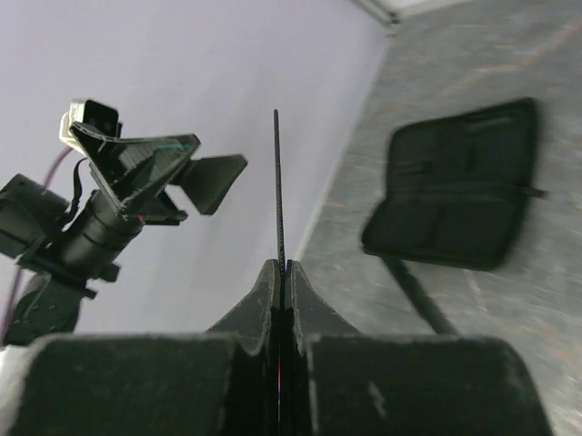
Q: Estimate how far the surface at (536, 79) lies from the surface at (350, 290) in the physical scene. Measure in inches.
A: roughly 15.3 inches
Q: If I'm looking through this camera, how far away is the surface at (350, 290) (inches)?
A: roughly 23.6 inches
Q: Between the surface at (510, 341) and the surface at (296, 171), how much farther out is the latter (inches)?
A: roughly 16.0 inches
